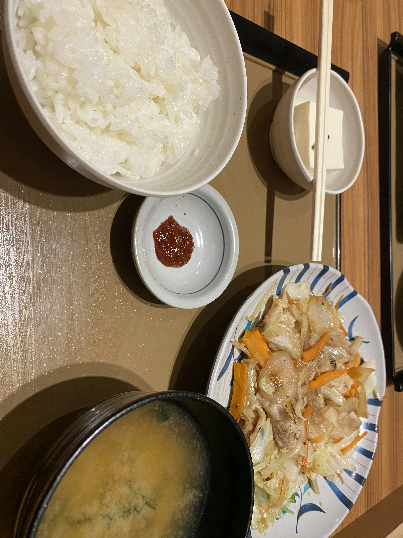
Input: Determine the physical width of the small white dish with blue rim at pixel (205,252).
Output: 7.8 centimetres
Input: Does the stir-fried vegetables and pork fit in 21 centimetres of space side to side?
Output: Yes
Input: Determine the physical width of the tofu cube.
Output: 3.7 centimetres
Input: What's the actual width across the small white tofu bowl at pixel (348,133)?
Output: 9.5 centimetres
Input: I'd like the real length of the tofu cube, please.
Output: 5.4 centimetres
